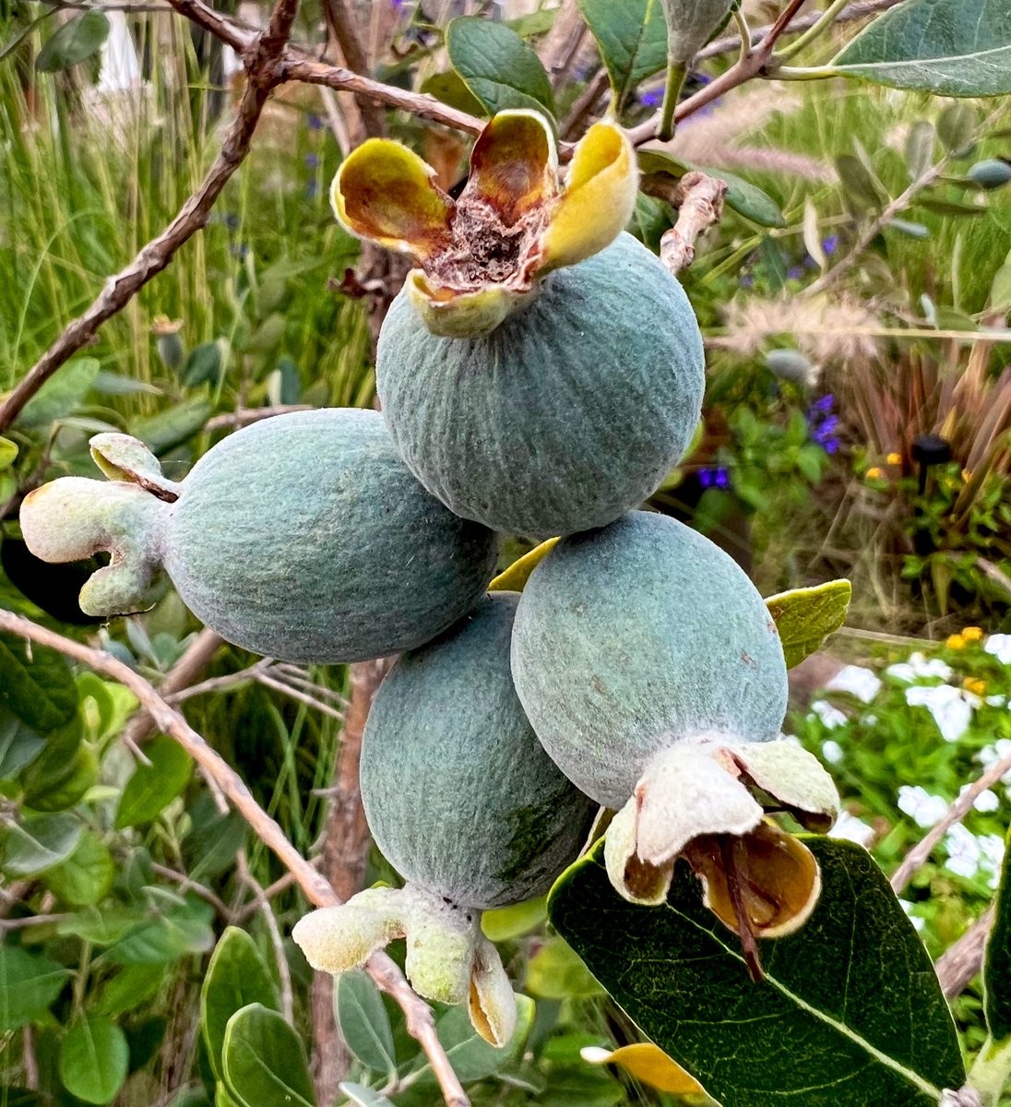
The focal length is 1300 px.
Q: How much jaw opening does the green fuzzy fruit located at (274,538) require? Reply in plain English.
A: The width across the green fuzzy fruit located at (274,538) works out to 3.1 centimetres.
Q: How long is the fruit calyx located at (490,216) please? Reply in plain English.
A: Tip to tip, the fruit calyx located at (490,216) measures about 3.2 centimetres.
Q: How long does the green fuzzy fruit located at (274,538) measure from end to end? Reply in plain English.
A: From one end to the other, the green fuzzy fruit located at (274,538) is roughly 6.2 centimetres.
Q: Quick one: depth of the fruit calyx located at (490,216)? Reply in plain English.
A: The distance between the lens and the fruit calyx located at (490,216) is 14.8 centimetres.
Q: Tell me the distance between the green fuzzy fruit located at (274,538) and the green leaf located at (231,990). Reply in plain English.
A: As the crow flies, the green fuzzy fruit located at (274,538) to the green leaf located at (231,990) is 11.3 centimetres.
